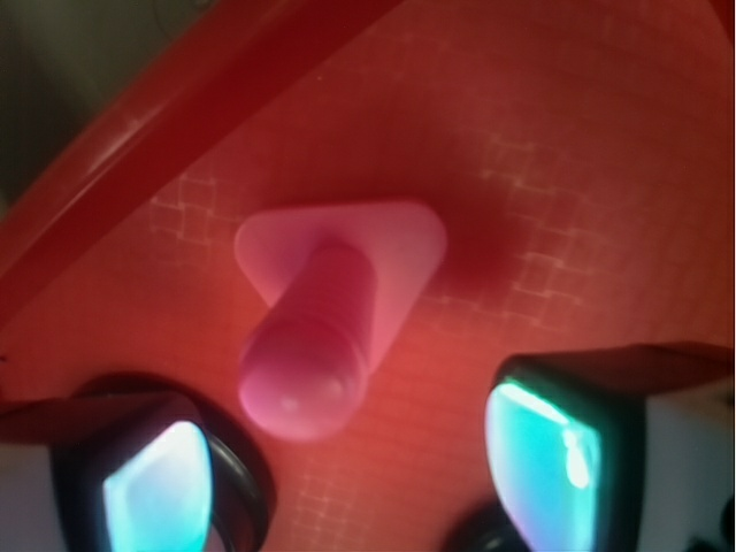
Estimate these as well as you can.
Range to point column 484, row 278 (inches)? Answer in JSON.

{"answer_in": 3.6}

I want to know how far point column 269, row 469 is from the camera. In inches, please. Answer in JSON.

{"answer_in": 4.7}

What depth would a depth sensor at the camera report for point column 389, row 446 (inches)? Answer in JSON.

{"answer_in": 4.4}

Give the depth of point column 447, row 432 relative to the camera. In inches, please. Answer in JSON.

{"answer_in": 4.2}

Estimate how far from the lens point column 76, row 377 is. In inches, please. Answer in JSON.

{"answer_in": 4.6}

camera to point column 222, row 316 distance pls
In inches, please. Answer in JSON.

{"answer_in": 4.1}

What's the camera depth reading for point column 698, row 61 (inches)? Answer in JSON.

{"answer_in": 2.7}

